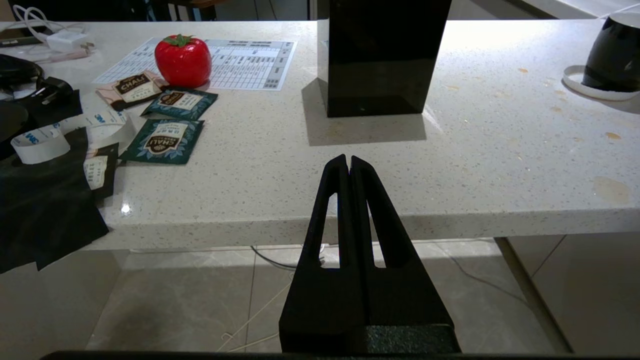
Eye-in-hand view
**Is the spot at <522, 253> nearer to the camera than the spot at <93, 153>, or the other way round?**
spot at <93, 153>

**How far off is the spot at <530, 183> from the spot at <287, 161>? Use inches. Round it. Number only.**
11

**From where this photo was taken, how far away is the spot at <530, 183>? Use inches. Round it. Number only.**
14

**What's the depth of the spot at <494, 112> in this frame? Use inches. Round it. Number only.**
18

**Compute the depth of the spot at <520, 140> in camera coordinates. Use inches. Round it. Number only.**
16

